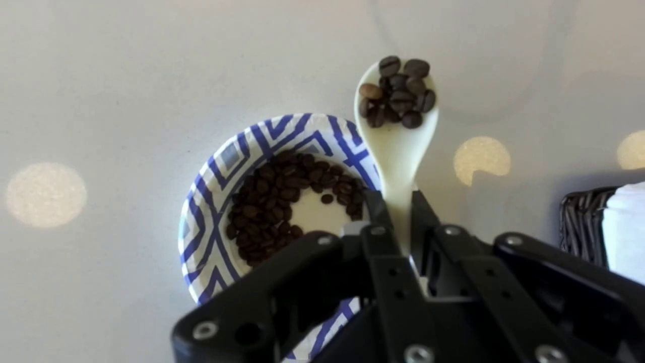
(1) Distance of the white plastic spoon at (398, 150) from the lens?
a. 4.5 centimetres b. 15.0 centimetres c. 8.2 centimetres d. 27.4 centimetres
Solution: b
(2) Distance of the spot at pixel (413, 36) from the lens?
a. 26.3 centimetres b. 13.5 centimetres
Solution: a
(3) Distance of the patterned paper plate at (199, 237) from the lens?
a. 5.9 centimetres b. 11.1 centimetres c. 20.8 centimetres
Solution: c
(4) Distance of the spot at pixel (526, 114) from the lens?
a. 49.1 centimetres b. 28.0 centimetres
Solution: b
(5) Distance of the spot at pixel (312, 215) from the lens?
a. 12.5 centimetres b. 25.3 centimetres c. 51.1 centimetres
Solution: b
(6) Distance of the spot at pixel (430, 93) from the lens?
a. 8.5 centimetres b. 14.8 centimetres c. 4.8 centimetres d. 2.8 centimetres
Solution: b
